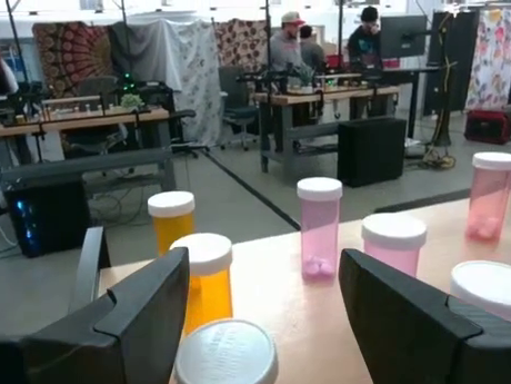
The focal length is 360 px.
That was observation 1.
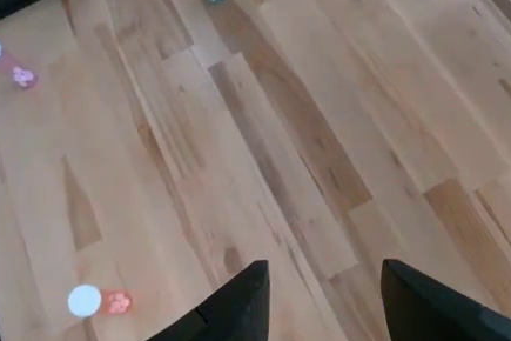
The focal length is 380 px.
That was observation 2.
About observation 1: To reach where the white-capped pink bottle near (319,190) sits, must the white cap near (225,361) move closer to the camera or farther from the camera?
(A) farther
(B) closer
A

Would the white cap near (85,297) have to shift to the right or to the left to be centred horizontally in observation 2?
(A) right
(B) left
A

